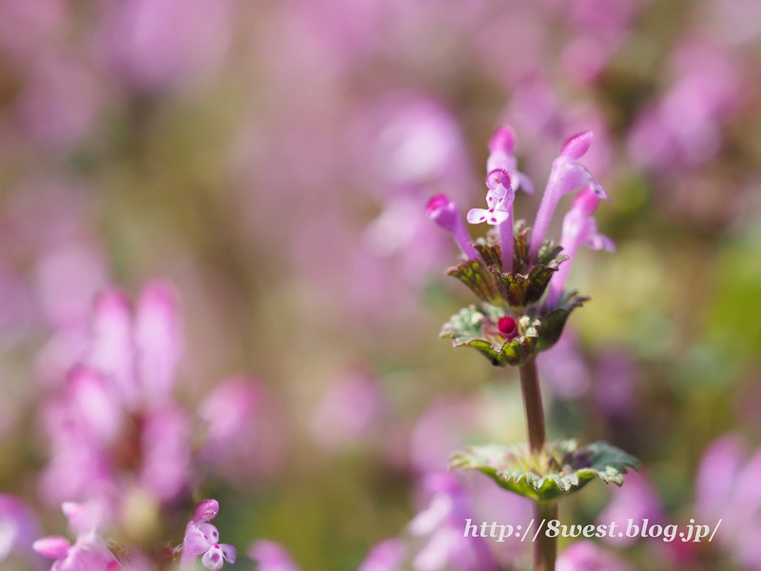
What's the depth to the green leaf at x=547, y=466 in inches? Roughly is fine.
around 5 inches
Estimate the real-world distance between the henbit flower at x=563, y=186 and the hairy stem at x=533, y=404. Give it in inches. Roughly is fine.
around 1 inch
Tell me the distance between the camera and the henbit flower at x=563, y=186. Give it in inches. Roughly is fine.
around 5 inches
